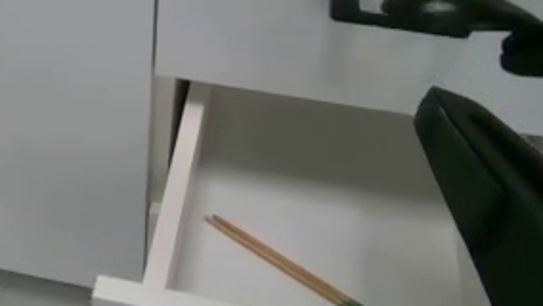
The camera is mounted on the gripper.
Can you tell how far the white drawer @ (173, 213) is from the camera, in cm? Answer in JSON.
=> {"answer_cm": 51.5}
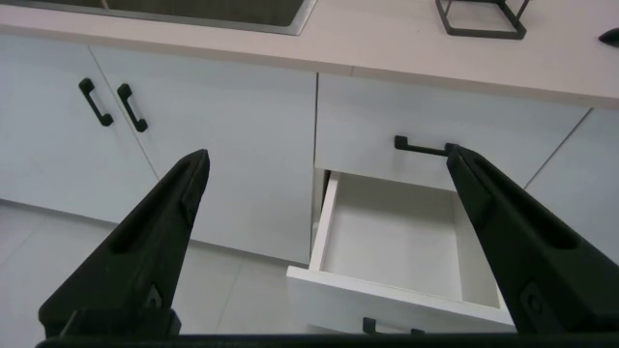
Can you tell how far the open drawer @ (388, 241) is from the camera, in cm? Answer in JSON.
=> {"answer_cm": 72.1}
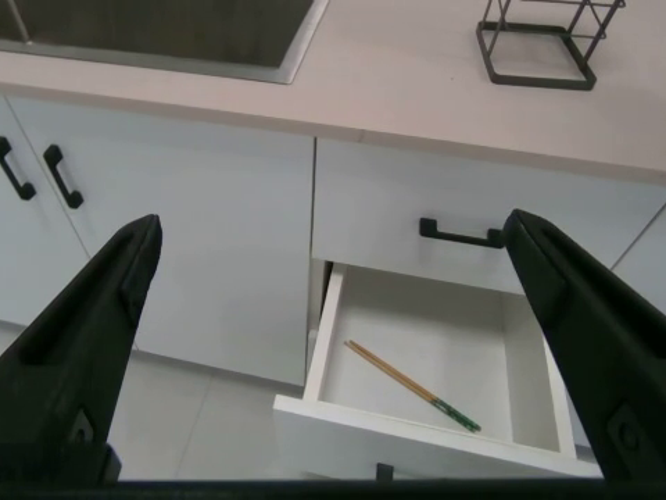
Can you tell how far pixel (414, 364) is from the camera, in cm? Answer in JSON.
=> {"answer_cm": 75.6}
